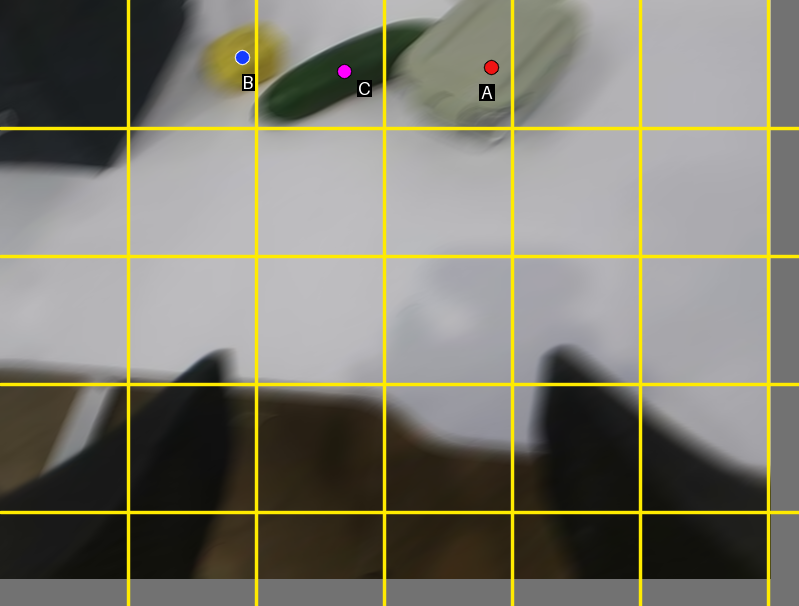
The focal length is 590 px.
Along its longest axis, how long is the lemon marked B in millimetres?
69 millimetres

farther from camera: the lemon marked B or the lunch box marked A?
The lemon

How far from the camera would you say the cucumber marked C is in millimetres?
489 millimetres

